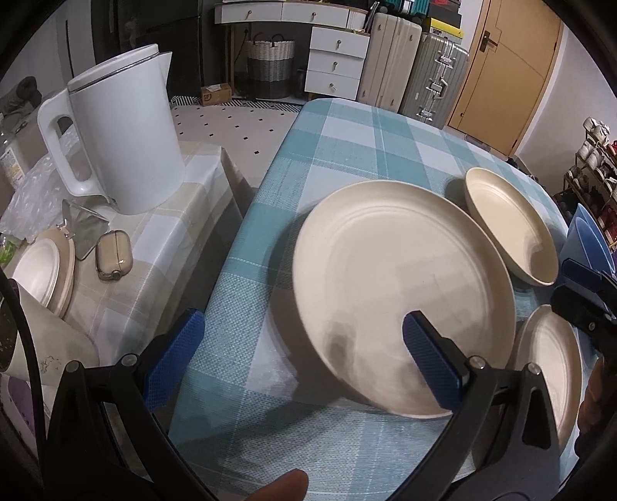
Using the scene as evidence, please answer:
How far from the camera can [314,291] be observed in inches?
6.89

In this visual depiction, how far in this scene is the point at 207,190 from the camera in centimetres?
40.8

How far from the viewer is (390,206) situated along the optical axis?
9.38 inches

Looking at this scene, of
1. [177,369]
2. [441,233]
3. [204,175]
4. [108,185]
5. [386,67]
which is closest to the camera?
[177,369]

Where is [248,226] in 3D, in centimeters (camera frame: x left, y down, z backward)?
(5.0, -1.4, -21.9)

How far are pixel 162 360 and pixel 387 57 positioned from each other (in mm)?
1888

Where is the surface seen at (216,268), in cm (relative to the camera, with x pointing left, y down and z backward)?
(18.7, 6.0, -49.8)

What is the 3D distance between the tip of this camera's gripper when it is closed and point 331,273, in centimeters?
6.8

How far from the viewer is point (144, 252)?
11.58 inches

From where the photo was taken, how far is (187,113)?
1.509 meters

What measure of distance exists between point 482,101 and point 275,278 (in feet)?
9.220

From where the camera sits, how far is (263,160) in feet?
3.871

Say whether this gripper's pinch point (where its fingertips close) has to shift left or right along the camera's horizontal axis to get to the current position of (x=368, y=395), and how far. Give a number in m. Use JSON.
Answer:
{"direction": "right", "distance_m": 0.039}

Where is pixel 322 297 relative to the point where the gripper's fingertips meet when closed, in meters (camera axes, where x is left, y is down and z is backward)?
(-0.016, 0.008, -0.047)

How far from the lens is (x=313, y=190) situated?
25.9cm

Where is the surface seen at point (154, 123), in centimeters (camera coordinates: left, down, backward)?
(21.9, -17.5, -26.9)

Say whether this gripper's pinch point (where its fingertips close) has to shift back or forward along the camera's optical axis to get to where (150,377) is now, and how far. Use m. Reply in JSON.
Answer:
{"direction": "back", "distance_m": 0.075}

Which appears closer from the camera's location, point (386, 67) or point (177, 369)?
point (177, 369)

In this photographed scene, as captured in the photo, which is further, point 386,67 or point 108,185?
point 386,67

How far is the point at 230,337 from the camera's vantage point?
0.514 ft

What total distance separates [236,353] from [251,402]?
37 millimetres

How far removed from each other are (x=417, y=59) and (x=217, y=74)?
164.5cm

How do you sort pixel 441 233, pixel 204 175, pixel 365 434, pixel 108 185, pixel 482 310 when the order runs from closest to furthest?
pixel 365 434
pixel 482 310
pixel 441 233
pixel 108 185
pixel 204 175

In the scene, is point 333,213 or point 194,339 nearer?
point 194,339

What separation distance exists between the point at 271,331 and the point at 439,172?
34.8 centimetres

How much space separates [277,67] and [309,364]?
6.463 ft

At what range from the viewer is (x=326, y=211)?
0.205m
